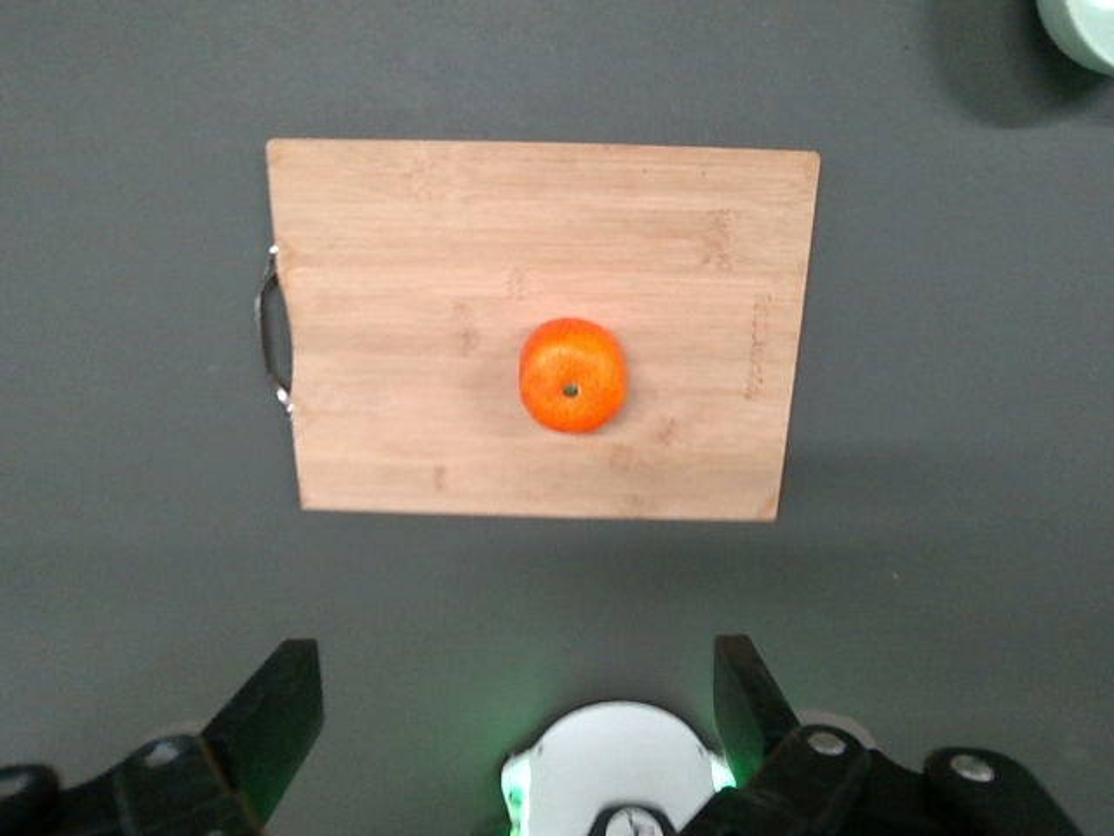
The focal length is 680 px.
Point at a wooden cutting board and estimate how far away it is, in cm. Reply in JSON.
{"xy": [427, 253], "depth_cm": 41.6}
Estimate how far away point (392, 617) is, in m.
0.499
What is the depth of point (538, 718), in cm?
52.3
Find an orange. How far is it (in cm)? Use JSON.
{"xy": [570, 364], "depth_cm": 38.2}
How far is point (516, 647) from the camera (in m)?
0.505
